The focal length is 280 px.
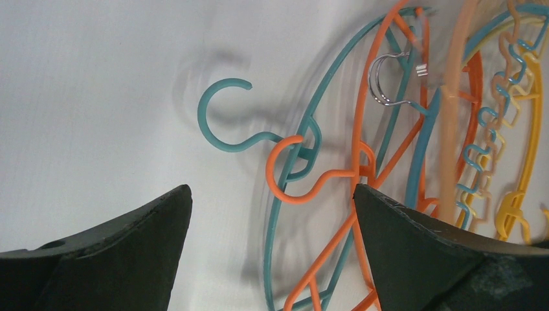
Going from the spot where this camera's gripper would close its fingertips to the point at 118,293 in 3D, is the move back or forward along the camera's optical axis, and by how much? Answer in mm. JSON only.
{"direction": "back", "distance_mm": 69}

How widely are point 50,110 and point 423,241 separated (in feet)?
0.818

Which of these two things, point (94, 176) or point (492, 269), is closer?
point (492, 269)

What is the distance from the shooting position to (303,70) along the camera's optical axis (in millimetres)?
265

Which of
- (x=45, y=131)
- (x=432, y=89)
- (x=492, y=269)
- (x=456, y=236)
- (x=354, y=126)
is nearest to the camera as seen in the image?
(x=492, y=269)

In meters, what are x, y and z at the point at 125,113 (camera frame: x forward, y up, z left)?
(0.219, 0.034, 0.119)

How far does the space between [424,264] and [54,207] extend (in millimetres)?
245

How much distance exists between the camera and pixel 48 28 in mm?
200

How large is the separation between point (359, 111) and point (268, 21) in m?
0.118

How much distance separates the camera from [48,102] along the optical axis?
0.663ft

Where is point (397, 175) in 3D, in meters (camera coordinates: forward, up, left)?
(0.307, -0.021, -0.135)

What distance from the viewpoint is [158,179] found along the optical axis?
0.229 m

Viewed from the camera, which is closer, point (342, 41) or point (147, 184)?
point (147, 184)

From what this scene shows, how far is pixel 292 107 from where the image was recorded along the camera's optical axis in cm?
26.3

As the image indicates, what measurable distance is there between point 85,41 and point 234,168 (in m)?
0.150

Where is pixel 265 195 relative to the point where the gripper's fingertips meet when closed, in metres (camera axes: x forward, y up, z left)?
(0.110, -0.018, 0.008)

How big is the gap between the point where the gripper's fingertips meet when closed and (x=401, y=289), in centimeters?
7.6

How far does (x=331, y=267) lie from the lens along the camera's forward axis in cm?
28.6

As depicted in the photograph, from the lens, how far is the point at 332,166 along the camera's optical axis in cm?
28.0

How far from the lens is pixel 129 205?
0.223 m

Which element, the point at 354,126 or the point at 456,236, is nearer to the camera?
the point at 456,236

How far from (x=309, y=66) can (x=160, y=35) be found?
0.133 m

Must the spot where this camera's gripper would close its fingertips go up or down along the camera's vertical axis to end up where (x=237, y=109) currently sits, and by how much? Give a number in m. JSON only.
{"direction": "up", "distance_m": 0.060}

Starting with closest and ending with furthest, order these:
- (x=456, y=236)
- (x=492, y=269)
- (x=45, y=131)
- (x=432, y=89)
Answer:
(x=492, y=269), (x=456, y=236), (x=45, y=131), (x=432, y=89)

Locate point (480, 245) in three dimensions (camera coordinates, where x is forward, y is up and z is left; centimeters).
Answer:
(6.8, -2.2, -5.1)

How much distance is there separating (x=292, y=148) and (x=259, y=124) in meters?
0.038

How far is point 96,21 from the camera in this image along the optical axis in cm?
20.9
